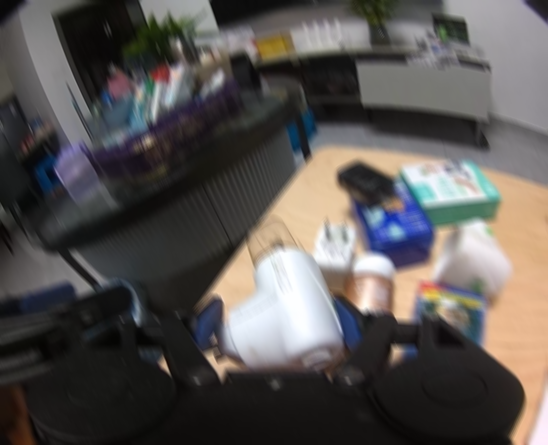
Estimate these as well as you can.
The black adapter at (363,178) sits 21.3 centimetres from the camera.
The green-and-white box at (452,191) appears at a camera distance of 20.3 centimetres.
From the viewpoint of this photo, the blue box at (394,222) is 19.3 centimetres away.
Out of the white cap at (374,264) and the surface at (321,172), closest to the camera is the white cap at (374,264).
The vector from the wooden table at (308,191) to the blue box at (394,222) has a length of 13.4 centimetres.
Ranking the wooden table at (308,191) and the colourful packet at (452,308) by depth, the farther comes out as the wooden table.
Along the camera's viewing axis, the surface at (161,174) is 31.9 centimetres out.
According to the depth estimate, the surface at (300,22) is 112.6 centimetres from the camera.
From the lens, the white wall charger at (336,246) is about 18.0 centimetres away.
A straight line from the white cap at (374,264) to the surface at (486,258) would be 8.3 centimetres long.
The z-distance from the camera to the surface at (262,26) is 123.4 centimetres.
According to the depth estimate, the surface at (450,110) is 80.7 centimetres from the camera.
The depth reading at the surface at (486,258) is 12.7 centimetres.
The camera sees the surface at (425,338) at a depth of 6.8 centimetres.
